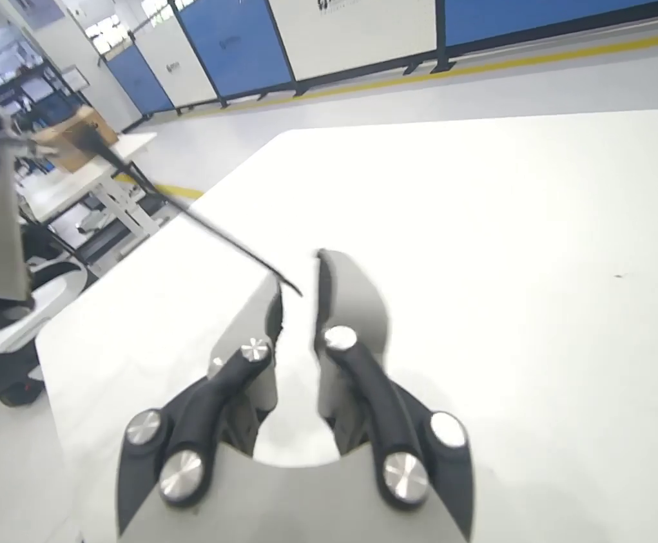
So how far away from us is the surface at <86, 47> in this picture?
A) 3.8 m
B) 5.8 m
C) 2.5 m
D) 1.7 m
A
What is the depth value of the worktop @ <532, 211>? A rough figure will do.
0.3 m
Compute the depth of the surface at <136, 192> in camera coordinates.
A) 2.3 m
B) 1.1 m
A
